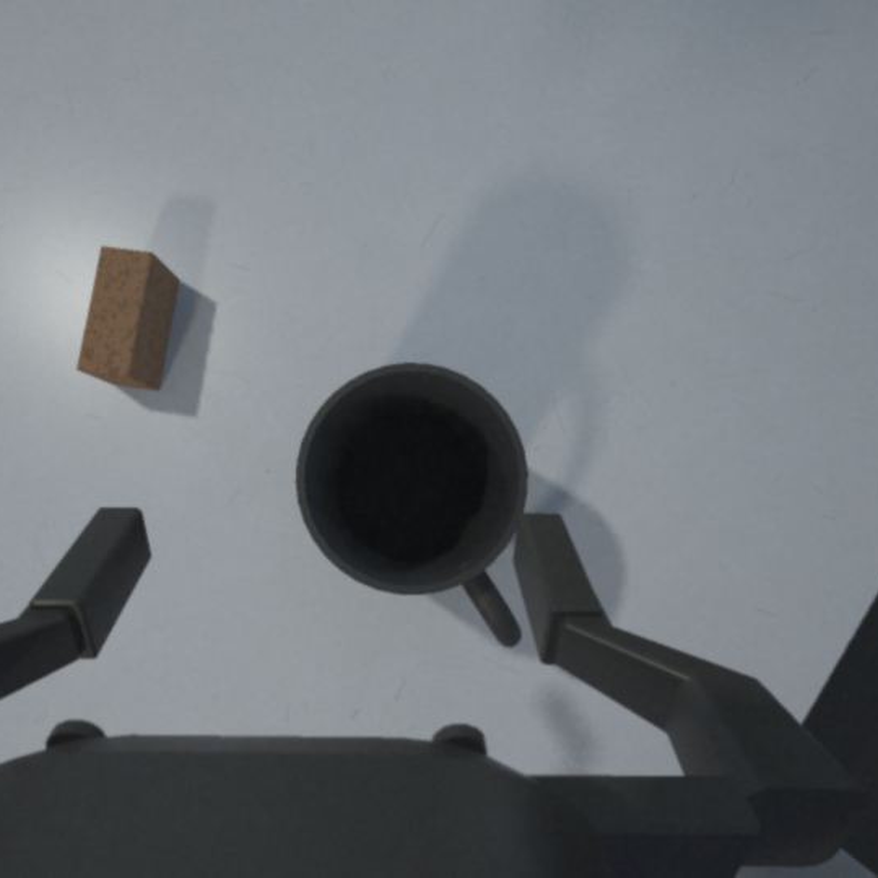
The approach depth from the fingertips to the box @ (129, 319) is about 18.1 centimeters.
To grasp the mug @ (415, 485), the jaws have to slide right.
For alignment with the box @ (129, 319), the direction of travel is left.
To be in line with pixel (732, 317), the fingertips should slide 18.7 centimeters to the right.
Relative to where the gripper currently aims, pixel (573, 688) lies 9.9 centimeters to the right and 17.3 centimeters down.
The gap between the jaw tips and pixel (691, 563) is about 24.6 centimeters.
